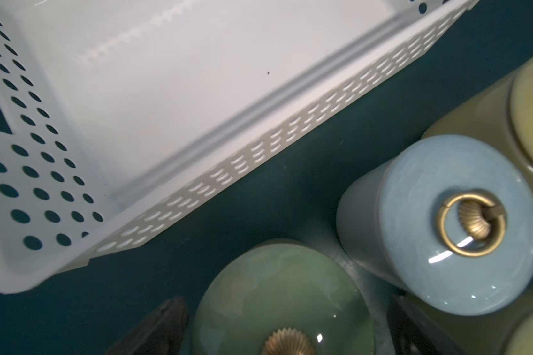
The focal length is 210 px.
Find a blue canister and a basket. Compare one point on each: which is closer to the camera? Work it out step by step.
Blue canister: pixel (439, 222), depth ≈ 8.9 cm
Basket: pixel (158, 79), depth ≈ 18.9 cm
Comparison: 8.9 < 18.9
Closer to the camera: blue canister
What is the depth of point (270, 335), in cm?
7.2
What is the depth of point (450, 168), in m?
0.096
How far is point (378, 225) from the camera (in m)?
0.100
